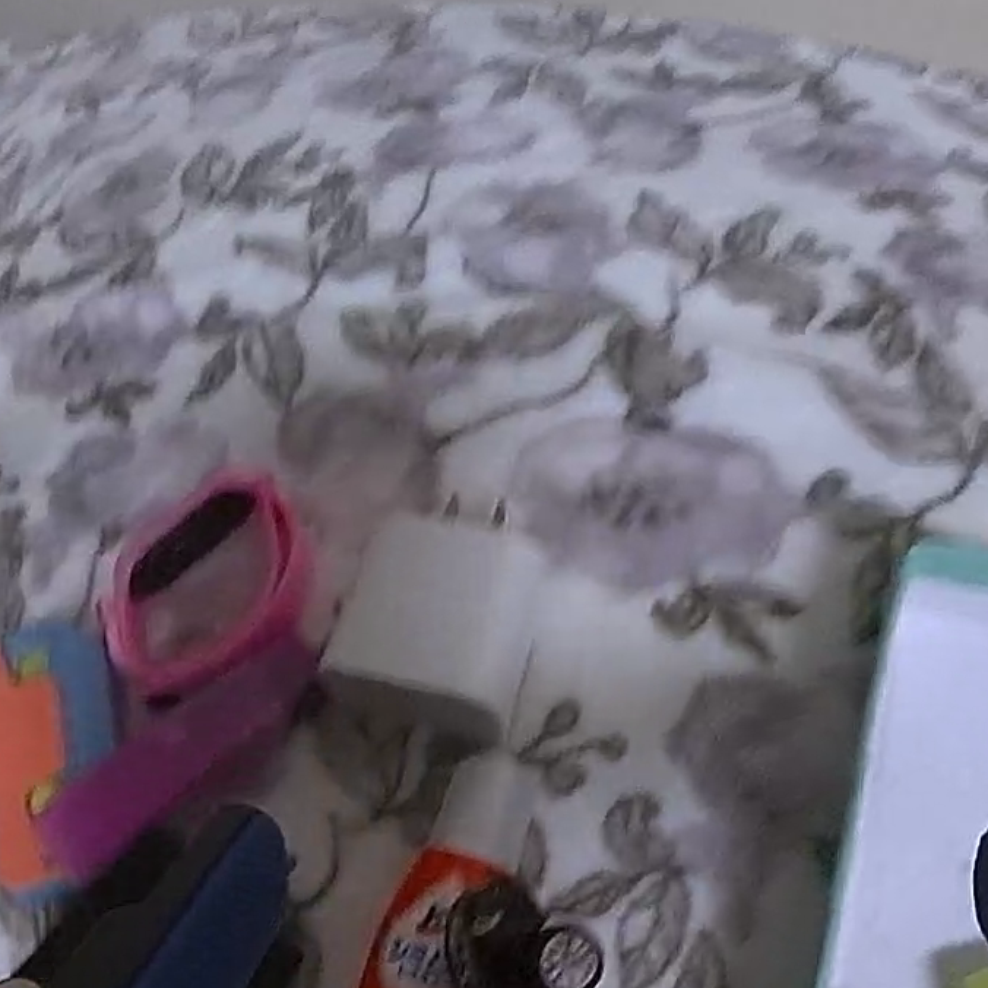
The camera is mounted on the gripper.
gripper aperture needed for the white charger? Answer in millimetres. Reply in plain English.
Maybe 42 millimeters.
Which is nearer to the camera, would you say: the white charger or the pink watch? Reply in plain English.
It looks like the white charger is nearer.
